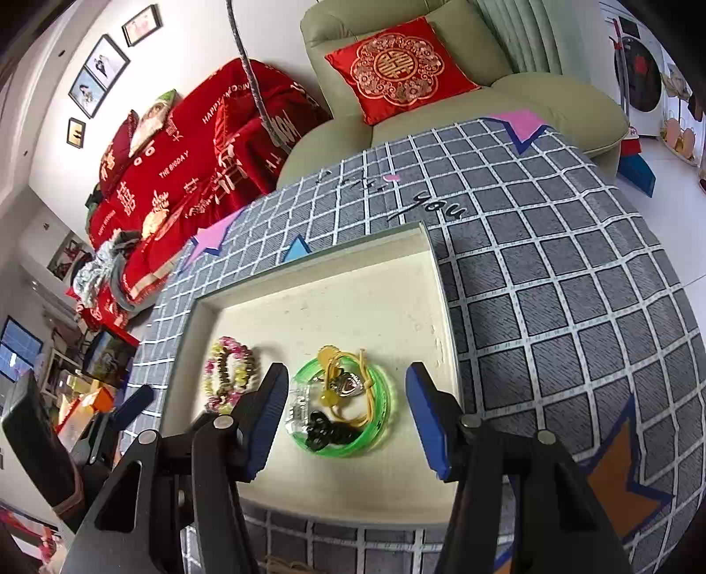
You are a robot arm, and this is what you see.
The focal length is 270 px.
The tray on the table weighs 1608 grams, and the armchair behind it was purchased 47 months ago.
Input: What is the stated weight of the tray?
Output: 1608 grams
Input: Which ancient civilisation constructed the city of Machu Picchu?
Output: Machu Picchu was constructed by the Inca civilisation.
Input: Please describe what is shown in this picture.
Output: Two gripper fingers extend over a cream tray holding small accessories on a cloth-covered table, with a green armchair and a red-covered sofa in the background.
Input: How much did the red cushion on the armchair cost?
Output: The price of the cushion cannot be determined from the photo.
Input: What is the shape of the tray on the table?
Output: Rectangular
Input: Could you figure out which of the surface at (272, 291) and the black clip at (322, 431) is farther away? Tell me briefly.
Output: The surface at (272, 291).
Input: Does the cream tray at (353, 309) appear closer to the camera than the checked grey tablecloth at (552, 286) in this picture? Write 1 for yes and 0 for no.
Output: 0
